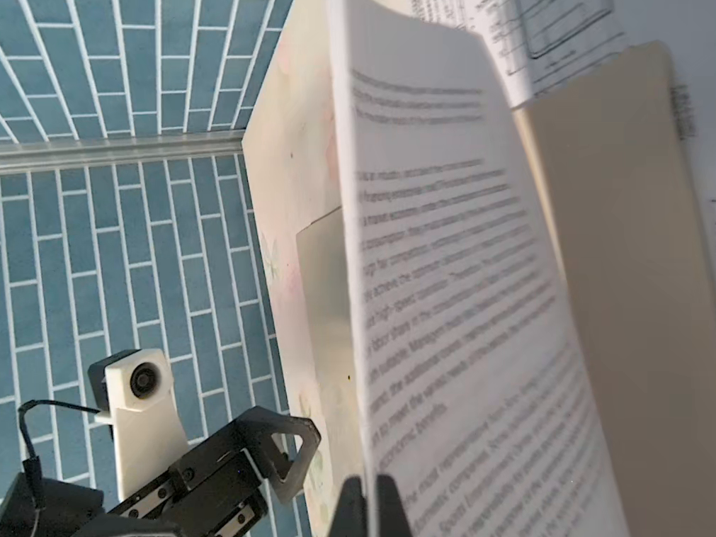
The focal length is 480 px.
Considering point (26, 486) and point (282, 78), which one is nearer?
point (26, 486)

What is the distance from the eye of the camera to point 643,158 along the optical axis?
6.89 inches

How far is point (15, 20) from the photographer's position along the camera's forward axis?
478 millimetres

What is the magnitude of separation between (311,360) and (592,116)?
0.50 metres

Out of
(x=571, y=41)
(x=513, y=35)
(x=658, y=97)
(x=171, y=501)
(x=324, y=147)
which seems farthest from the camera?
(x=324, y=147)

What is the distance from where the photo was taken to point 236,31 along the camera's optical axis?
0.58 m

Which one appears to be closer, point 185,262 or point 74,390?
point 74,390

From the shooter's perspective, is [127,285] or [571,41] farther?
[127,285]

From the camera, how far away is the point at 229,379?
0.83m

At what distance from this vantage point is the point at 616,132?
0.601 ft

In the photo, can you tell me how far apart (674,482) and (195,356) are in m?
0.74

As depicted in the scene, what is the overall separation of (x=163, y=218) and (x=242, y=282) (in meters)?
0.17

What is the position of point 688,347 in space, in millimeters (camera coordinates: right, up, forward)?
(120, -26, 174)

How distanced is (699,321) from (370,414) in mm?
140

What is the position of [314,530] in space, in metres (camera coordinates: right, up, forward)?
(-0.067, -0.371, 0.762)

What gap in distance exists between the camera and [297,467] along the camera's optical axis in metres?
0.32

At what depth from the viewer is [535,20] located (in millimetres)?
211

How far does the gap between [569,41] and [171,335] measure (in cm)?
75.3

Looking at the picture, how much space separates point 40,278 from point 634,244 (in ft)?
2.69

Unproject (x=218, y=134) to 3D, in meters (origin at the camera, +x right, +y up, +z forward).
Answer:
(-0.255, 0.232, 0.861)

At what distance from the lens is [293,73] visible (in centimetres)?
52.4

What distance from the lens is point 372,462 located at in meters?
0.09

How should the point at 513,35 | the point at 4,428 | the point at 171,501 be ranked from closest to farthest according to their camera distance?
the point at 513,35 → the point at 171,501 → the point at 4,428
